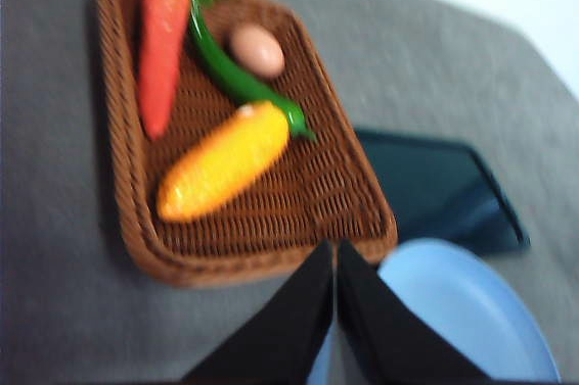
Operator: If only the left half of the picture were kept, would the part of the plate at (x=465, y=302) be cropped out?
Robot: yes
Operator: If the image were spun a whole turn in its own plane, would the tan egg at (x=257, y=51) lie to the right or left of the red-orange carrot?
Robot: right
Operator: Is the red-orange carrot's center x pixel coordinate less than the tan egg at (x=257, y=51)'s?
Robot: yes
